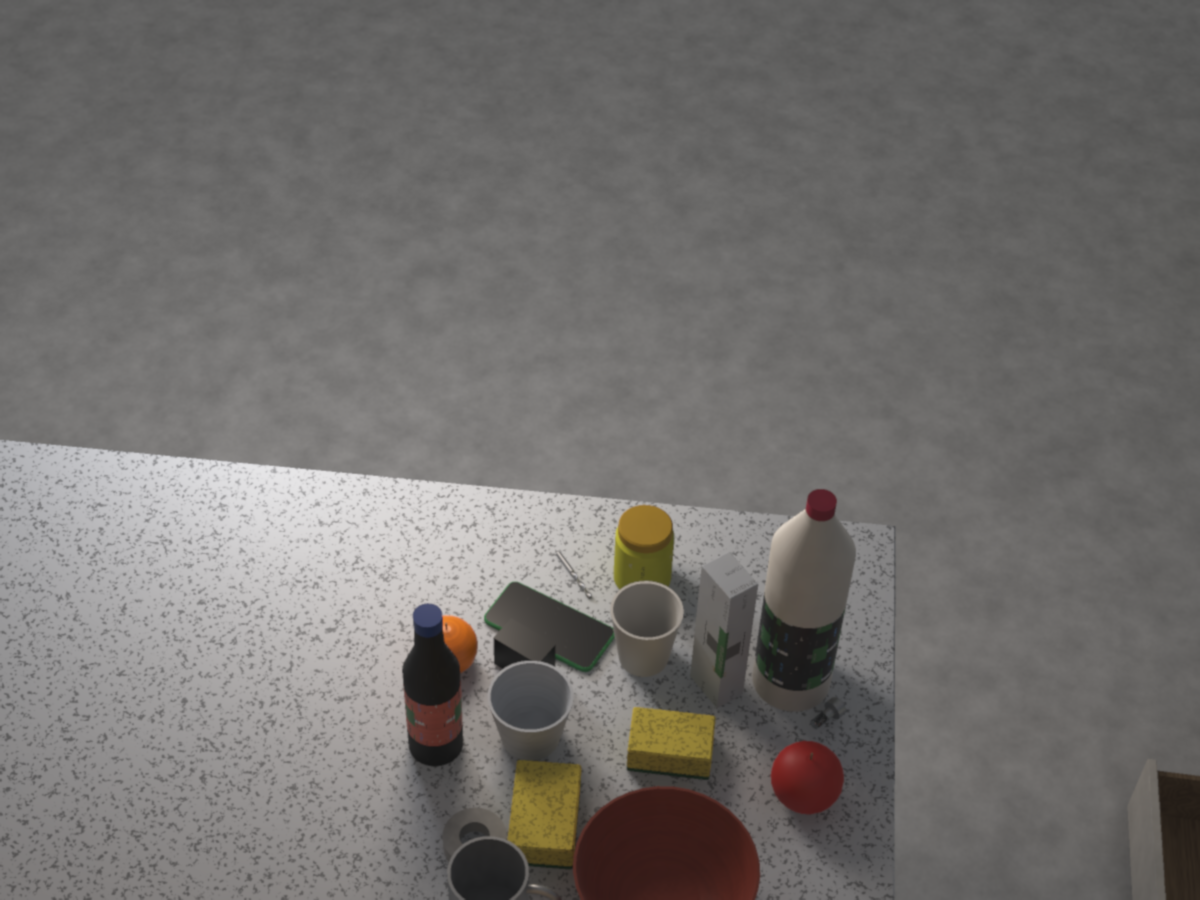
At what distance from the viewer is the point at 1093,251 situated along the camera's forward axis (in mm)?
3615

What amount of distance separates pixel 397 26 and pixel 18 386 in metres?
1.19

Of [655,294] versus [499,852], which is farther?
[655,294]

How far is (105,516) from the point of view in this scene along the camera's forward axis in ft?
7.62

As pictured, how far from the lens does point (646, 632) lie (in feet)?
7.27

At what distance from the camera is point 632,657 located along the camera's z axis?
7.074 feet

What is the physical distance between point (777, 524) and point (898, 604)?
2.535 ft

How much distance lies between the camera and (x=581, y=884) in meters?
1.95

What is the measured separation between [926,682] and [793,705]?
854 mm

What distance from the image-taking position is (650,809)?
2021mm

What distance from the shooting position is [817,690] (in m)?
2.14

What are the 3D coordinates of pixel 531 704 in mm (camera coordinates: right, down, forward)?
(-75, 279, 2141)

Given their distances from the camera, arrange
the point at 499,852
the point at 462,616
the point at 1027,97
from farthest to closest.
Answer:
1. the point at 1027,97
2. the point at 462,616
3. the point at 499,852

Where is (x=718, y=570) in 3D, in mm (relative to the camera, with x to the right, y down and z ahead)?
(124, 126, 2037)

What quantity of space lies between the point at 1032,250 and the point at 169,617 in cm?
197.7

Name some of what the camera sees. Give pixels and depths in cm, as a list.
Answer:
- bottle (803, 606): 202.0 cm
- bolt (829, 712): 214.2 cm

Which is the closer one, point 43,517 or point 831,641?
point 831,641

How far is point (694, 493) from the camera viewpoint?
10.485 feet
